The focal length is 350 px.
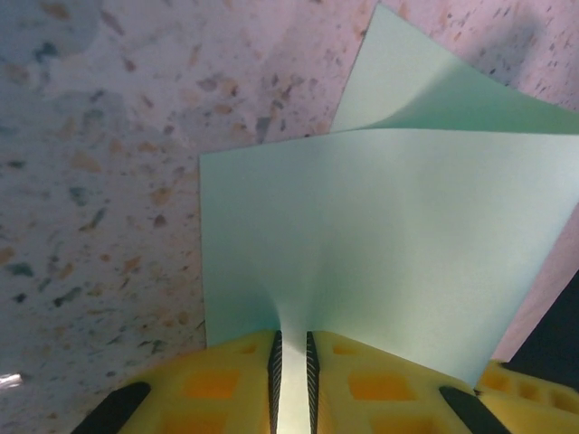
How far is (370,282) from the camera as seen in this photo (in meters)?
0.10

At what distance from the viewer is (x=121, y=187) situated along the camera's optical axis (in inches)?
1.96

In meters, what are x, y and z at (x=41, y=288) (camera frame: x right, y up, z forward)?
(-0.036, -0.010, 0.050)

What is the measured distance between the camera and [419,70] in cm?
7.5

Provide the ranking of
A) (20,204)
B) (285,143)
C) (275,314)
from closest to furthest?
(20,204), (285,143), (275,314)

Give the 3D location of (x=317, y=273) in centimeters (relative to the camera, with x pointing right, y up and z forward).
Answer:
(0.7, -1.4, 8.7)

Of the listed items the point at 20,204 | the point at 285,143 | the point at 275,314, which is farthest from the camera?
the point at 275,314

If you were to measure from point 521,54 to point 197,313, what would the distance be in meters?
0.11

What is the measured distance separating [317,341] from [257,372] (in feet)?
0.06

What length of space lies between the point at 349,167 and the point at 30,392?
0.232 ft

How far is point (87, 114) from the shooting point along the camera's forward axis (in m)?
0.04

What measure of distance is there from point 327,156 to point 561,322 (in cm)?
64.0

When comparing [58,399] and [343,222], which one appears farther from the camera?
[343,222]

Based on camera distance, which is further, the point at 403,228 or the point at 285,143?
the point at 403,228

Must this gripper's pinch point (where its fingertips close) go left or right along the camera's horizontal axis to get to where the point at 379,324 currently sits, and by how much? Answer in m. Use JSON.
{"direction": "right", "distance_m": 0.027}

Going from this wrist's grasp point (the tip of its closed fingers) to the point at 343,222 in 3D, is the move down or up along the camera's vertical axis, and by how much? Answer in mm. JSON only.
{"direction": "up", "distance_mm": 33}

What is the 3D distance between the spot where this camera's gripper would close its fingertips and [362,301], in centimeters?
2.4

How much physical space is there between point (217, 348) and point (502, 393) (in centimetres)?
13.0

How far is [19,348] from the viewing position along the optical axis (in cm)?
5.2

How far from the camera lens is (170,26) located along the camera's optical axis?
4.3cm

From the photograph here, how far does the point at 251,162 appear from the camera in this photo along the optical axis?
0.200 ft

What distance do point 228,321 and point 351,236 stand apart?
0.116 feet

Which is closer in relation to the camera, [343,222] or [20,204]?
[20,204]

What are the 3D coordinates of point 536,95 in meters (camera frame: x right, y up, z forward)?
(0.083, 0.041, 0.117)

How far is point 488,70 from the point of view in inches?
3.63

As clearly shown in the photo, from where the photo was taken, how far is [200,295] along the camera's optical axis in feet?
0.23

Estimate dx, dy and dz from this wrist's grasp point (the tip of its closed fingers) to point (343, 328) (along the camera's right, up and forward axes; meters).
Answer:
(0.014, 0.001, 0.010)
